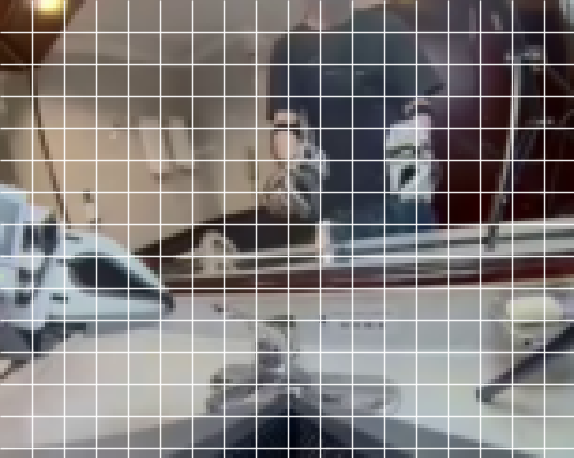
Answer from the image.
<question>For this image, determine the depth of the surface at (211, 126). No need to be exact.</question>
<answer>approximately 2.0 m</answer>
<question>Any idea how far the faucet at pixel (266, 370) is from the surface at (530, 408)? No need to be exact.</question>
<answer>approximately 0.3 m</answer>
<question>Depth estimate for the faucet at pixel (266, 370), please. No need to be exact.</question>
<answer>approximately 0.3 m</answer>
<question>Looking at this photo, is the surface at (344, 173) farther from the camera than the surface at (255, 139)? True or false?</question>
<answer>false</answer>
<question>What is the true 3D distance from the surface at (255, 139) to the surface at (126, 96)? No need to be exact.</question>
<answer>approximately 0.9 m</answer>
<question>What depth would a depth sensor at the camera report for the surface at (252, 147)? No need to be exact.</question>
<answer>approximately 1.9 m</answer>
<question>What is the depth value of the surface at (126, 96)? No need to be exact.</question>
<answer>approximately 1.6 m</answer>
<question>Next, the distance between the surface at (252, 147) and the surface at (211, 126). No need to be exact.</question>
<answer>approximately 0.4 m</answer>
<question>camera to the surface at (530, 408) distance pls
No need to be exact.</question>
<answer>approximately 0.2 m</answer>
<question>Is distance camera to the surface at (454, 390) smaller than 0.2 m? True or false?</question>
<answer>false</answer>
